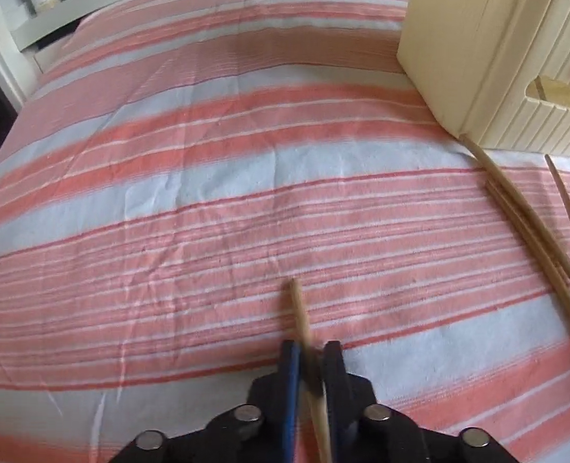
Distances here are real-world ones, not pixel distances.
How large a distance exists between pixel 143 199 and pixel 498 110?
20.2cm

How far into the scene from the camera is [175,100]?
0.644 feet

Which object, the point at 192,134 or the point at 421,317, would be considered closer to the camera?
the point at 421,317

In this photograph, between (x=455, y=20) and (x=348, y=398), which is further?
(x=455, y=20)

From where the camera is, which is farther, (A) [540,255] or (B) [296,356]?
(A) [540,255]

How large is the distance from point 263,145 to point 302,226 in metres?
0.06

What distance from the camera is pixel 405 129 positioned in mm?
177

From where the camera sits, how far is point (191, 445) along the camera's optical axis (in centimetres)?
6.6

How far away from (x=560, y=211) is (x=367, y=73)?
164mm

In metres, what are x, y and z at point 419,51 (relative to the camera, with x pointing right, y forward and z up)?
(0.090, 0.185, 0.131)

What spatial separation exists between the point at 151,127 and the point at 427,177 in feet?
0.55

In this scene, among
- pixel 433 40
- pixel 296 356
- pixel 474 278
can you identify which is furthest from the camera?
pixel 433 40

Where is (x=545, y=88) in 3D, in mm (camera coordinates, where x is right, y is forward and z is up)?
(144, 123, 89)

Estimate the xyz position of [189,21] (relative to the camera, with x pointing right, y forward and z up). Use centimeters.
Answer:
(-10.4, 27.4, 22.5)

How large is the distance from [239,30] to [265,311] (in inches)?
9.96

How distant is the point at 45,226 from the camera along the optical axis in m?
0.15

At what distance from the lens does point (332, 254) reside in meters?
0.14

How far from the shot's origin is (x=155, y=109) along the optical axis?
193mm

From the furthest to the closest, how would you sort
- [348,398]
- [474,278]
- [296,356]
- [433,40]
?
[433,40] → [474,278] → [296,356] → [348,398]

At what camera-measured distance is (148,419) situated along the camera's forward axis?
0.341 feet

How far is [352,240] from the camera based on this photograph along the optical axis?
5.51 inches

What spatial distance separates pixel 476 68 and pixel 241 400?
0.652ft

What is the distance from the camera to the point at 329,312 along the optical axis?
0.12 metres
